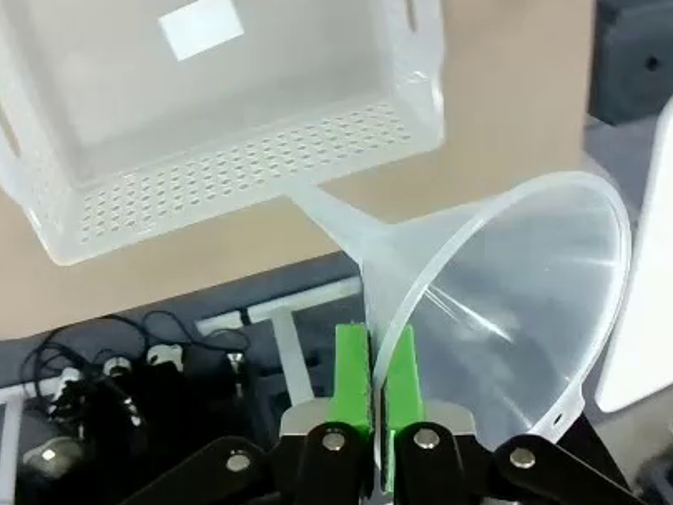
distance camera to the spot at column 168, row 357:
67 inches.
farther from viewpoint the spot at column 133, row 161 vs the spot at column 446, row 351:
The spot at column 133, row 161.
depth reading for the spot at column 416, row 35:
15 inches.
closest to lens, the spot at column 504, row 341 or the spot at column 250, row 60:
The spot at column 504, row 341.
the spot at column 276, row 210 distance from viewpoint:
20 inches.
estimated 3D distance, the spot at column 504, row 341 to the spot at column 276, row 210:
13 inches.
